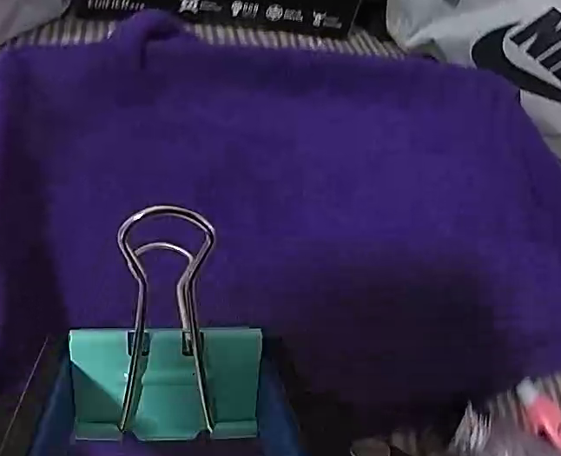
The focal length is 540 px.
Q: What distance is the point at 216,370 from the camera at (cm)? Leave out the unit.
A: 11
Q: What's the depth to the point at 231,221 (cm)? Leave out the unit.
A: 26
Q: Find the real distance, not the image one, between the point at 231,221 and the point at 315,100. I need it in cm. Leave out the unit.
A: 11
